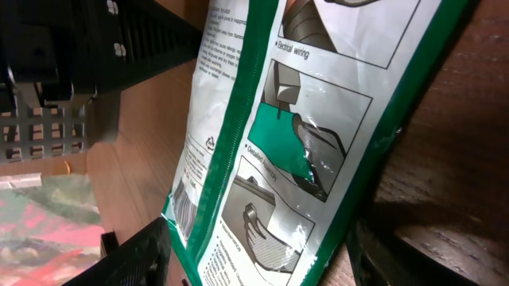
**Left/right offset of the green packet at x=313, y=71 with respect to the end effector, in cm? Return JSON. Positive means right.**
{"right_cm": 2.4}

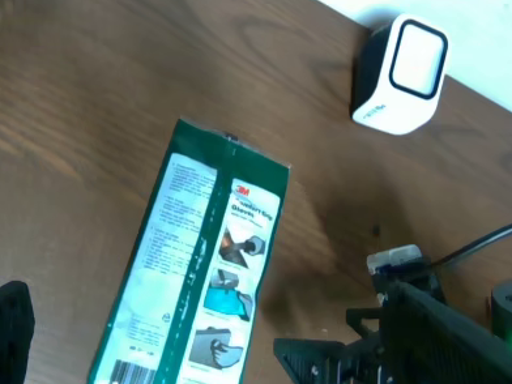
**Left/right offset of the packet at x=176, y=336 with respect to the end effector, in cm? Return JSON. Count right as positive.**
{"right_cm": -2.4}

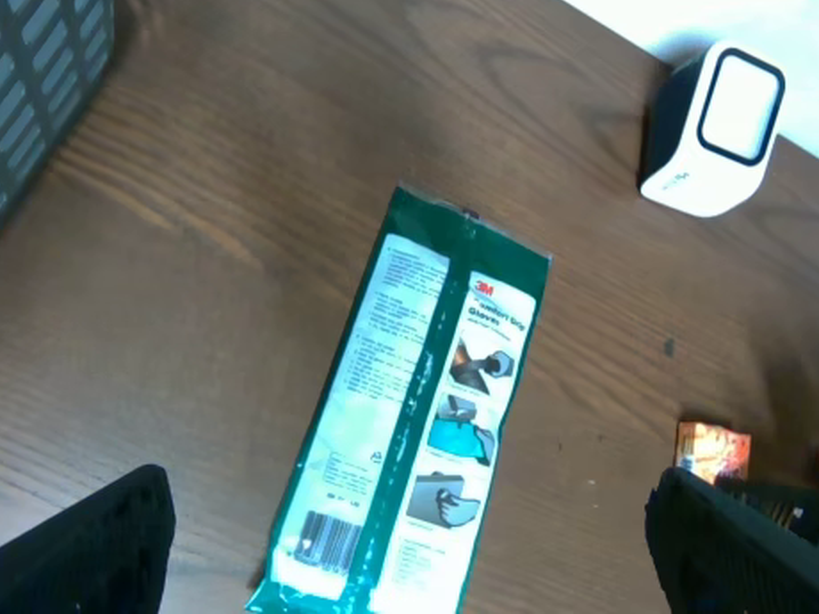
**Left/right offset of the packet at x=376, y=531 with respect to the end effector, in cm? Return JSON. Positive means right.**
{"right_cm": -1.9}

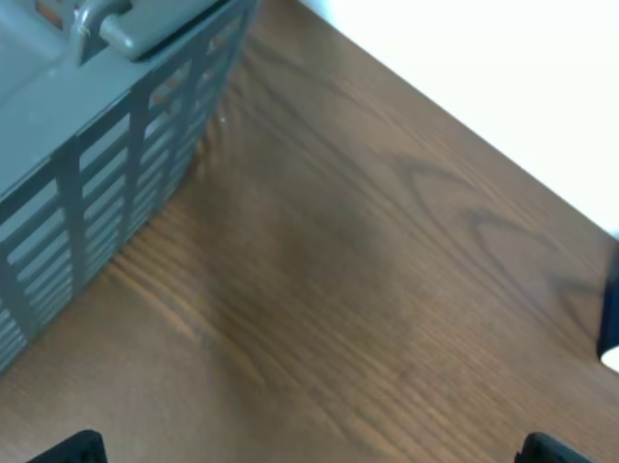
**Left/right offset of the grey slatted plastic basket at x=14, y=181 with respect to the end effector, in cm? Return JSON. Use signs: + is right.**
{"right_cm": -6.4}

